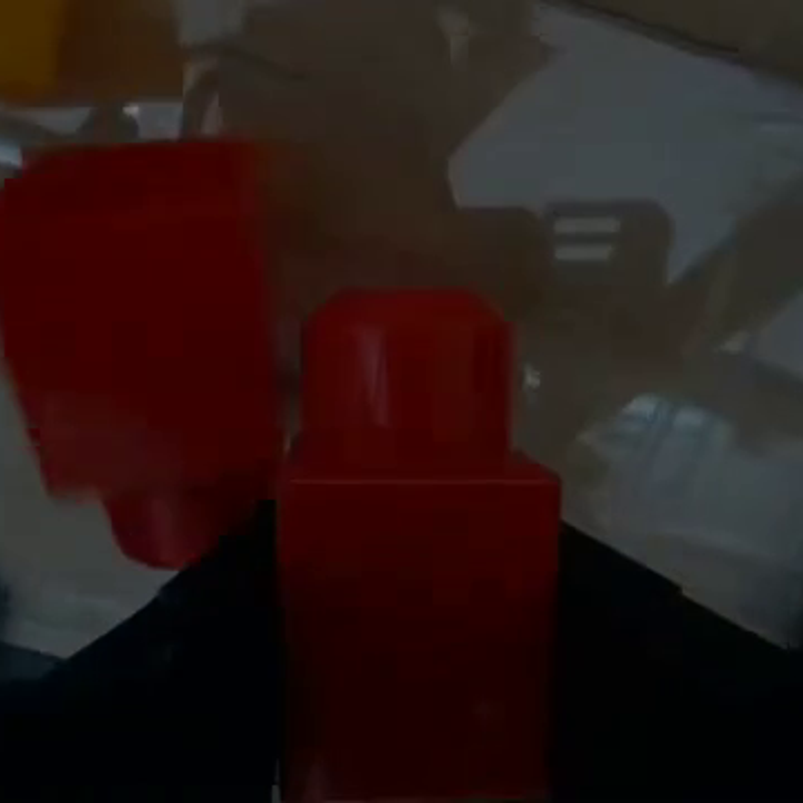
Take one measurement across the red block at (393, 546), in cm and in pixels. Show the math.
Real size ≈ 3.0 cm
Endpoints: (277, 546), (558, 546)
Size in the image = 558 − 277 = 281 px
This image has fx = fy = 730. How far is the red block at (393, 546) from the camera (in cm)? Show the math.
Distance = focal length × real size / size in the image = 730 × 3.0 / 281 = 7.8 cm
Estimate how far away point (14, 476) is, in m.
0.14
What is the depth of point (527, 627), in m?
0.08
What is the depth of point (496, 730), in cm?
8.1
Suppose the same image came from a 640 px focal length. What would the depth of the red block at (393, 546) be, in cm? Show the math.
Distance = focal length × real size / size in the image = 640 × 3.0 / 281 = 6.8 cm
